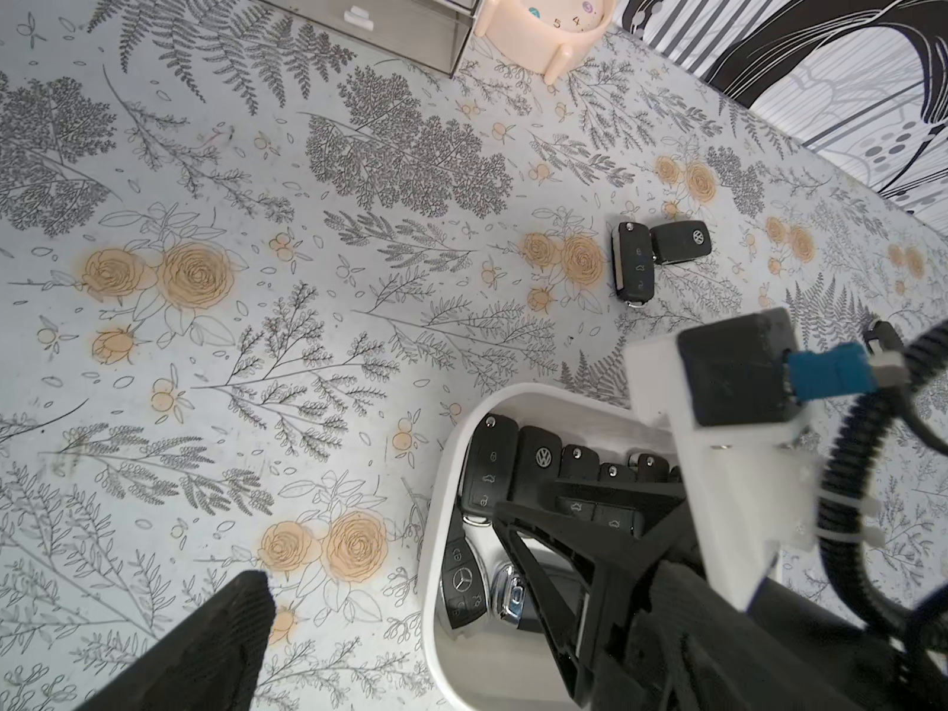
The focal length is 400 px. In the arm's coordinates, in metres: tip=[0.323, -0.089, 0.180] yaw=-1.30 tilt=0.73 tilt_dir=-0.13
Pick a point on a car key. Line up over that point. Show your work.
Car key: at (486, 477)
Going straight down, the gripper lands at: (367, 495)
Offset right in the image ≈ 0.074 m
Offset up in the image ≈ 0.009 m
Image right, in the arm's axes = (cos(yaw), sin(yaw)) = (cos(-1.30), sin(-1.30)) = (0.267, -0.964)
Image up, in the arm's axes = (-sin(yaw), cos(yaw)) = (0.964, 0.267)
Move = offset right · image right + offset up · image up = 0.074 · (0.267, -0.964) + 0.009 · (0.964, 0.267) = (0.028, -0.069) m
Target = tip + move = (0.323, -0.089) + (0.028, -0.069) = (0.351, -0.158) m
Length of the move = √(0.028² + (-0.069)²) = 0.074 m
Lined up to begin with (within 0.02 m)? 0.074 ≥ 0.02, so no
